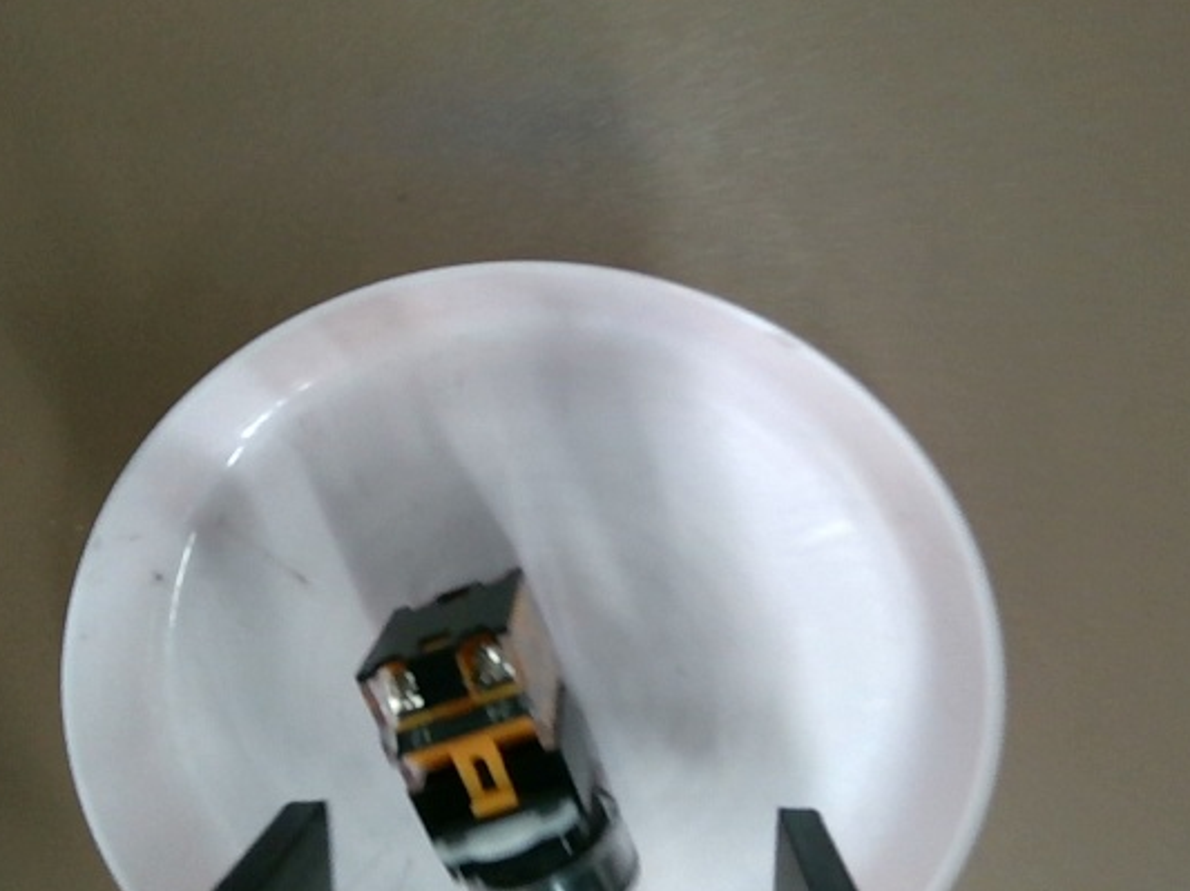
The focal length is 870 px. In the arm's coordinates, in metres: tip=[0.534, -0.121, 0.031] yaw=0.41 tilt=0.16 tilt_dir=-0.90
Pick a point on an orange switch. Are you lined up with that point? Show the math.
Orange switch: pixel (483, 755)
Going straight down, the gripper lands at: (560, 838)
Offset right in the picture ~ -0.013 m
Offset up in the picture ~ 0.021 m
Picture right, in the arm's axes = (cos(yaw), sin(yaw)) = (cos(0.41), sin(0.41)) = (0.917, 0.399)
Picture up, in the arm's axes = (-sin(yaw), cos(yaw)) = (-0.399, 0.917)
Move = offset right * picture right + offset up * picture up = -0.013 * (0.917, 0.399) + 0.021 * (-0.399, 0.917) = (-0.020, 0.014) m
New position = tip + move = (0.534, -0.121) + (-0.020, 0.014) = (0.514, -0.107) m
Length of the move = sqrt((-0.020)**2 + 0.014**2) = 0.024 m
Lined up (within 0.02 m)? 0.024 >= 0.02, so no
